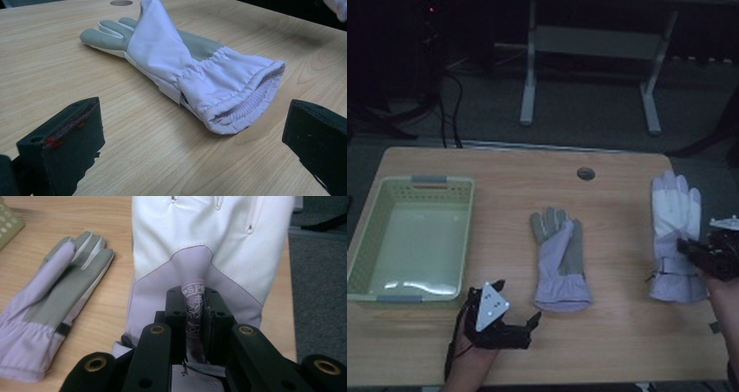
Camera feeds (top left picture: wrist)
1. Say the depth of the grey palm @ (201, 46).
a. 102 millimeters
b. 399 millimeters
c. 202 millimeters
c. 202 millimeters
2. how far apart pixel (113, 109) and the grey palm @ (201, 46)
a. 204 millimeters
b. 61 millimeters
c. 111 millimeters
c. 111 millimeters
3. Which one is less deep in the scene, pixel (270, 107) or pixel (266, 168)?
a. pixel (266, 168)
b. pixel (270, 107)
a. pixel (266, 168)
4. Check which of pixel (337, 102) and pixel (223, 81) is farther from the camera.
a. pixel (337, 102)
b. pixel (223, 81)
a. pixel (337, 102)
5. Distance from pixel (126, 8) to pixel (37, 50)?
a. 143 millimeters
b. 97 millimeters
c. 66 millimeters
d. 212 millimeters
d. 212 millimeters
6. Depth of pixel (37, 50) minus depth of pixel (113, 109)?
a. 75 millimeters
b. 145 millimeters
c. 539 millimeters
d. 280 millimeters
a. 75 millimeters
7. Find the distance between pixel (126, 8) and the camera.
a. 398 millimeters
b. 195 millimeters
c. 812 millimeters
d. 95 millimeters
a. 398 millimeters
8. I'd like to know the distance between pixel (337, 102) and pixel (223, 81).
a. 70 millimeters
b. 252 millimeters
c. 132 millimeters
d. 479 millimeters
c. 132 millimeters
